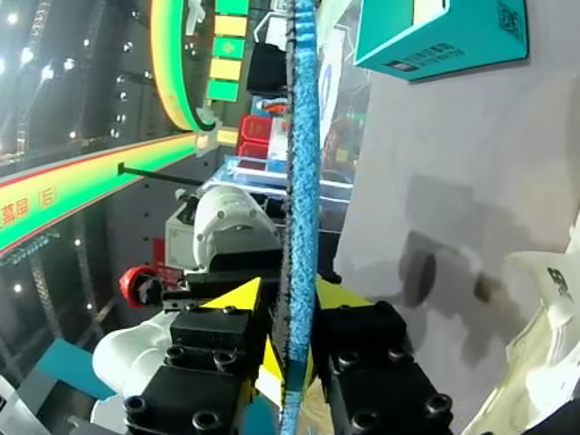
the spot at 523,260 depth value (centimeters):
24
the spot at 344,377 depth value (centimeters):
7
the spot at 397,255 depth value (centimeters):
56
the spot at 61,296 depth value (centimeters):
473
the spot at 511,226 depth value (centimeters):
27
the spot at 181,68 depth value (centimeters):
601
